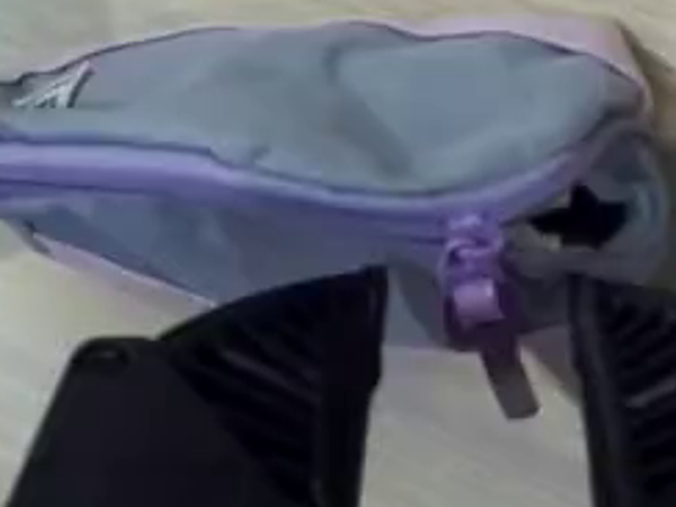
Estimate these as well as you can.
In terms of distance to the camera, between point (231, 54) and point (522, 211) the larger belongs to point (231, 54).
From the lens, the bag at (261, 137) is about 8.8 in away.
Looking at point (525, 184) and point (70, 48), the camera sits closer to point (525, 184).
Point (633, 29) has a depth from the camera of 9.9 in.
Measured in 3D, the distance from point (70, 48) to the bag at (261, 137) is 6.3 in.
